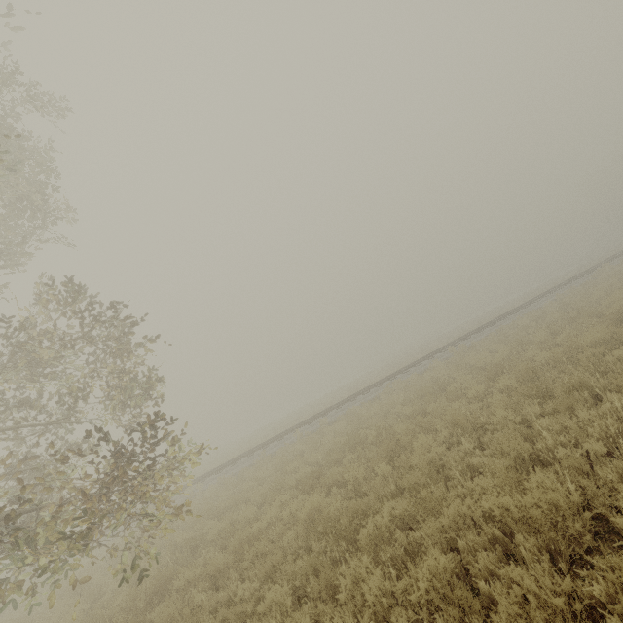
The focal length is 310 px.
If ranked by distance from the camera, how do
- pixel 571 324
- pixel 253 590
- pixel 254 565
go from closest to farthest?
pixel 253 590 → pixel 254 565 → pixel 571 324

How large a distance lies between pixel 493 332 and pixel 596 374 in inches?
592

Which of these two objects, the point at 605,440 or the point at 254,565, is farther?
the point at 254,565

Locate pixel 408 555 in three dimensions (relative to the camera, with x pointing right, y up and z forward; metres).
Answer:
(1.48, -3.72, 4.75)

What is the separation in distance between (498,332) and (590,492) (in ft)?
55.8

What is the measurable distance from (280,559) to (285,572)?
22 cm

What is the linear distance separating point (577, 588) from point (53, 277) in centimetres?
1401

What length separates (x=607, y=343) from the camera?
8828 mm

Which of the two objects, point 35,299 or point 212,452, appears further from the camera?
point 212,452

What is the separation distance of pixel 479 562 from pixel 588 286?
21.9 meters

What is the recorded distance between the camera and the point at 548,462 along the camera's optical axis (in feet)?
17.3

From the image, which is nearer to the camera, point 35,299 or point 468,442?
point 468,442

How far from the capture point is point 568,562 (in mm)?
3439

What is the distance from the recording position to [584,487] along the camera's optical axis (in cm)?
423

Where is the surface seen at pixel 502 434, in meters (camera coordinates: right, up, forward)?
(3.76, -2.42, 6.13)

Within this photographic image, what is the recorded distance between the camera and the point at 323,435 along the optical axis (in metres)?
16.4

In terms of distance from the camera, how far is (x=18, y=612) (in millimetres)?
11031

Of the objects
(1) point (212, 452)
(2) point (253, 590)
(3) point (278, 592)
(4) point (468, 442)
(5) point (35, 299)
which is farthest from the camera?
(1) point (212, 452)

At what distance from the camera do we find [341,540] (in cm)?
538

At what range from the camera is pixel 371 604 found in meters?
3.61

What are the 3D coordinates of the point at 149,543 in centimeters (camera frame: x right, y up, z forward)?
(-320, -458, 615)

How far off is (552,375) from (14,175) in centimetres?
1648
